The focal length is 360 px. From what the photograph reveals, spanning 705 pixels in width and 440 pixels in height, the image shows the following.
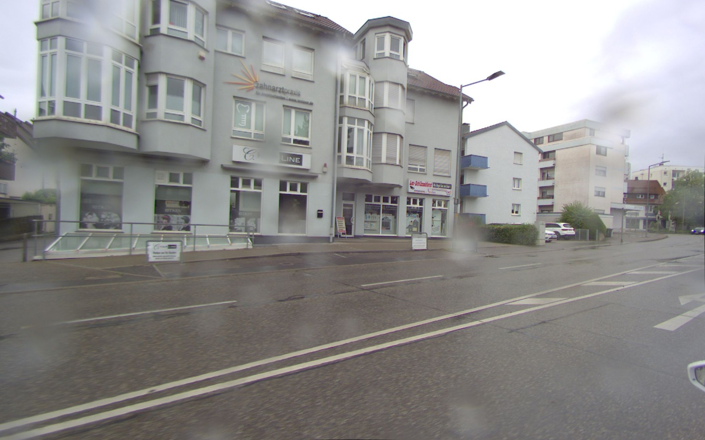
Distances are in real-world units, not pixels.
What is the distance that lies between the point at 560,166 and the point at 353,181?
43.6 meters

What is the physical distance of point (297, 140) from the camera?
19589mm

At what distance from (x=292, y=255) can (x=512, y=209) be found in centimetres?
3192

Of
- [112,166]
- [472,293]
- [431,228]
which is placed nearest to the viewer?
[472,293]

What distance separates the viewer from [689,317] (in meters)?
5.93

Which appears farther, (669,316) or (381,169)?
(381,169)

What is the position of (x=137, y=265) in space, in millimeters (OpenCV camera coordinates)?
(-5978, 1132, 9930)

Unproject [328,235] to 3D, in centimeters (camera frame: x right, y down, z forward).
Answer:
(-129, 58, 1737)

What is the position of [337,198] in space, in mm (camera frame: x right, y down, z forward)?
(-1019, -1380, 21043)

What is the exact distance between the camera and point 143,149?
1390 centimetres

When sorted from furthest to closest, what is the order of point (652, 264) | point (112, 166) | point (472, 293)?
point (112, 166) > point (652, 264) > point (472, 293)

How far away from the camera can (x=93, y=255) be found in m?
11.2

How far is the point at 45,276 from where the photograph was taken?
811 cm

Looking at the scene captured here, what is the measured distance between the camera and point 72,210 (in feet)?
42.9

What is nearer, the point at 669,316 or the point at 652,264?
the point at 669,316

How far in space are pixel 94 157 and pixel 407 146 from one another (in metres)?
16.3

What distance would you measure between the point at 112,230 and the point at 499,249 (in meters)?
16.8

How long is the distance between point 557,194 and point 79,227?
185 feet

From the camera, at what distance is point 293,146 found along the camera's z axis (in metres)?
16.6

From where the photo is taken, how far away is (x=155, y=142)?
13.1m

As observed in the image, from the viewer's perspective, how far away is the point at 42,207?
86.7 feet

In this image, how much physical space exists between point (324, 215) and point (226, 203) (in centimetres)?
453

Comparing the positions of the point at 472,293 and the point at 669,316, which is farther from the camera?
the point at 472,293
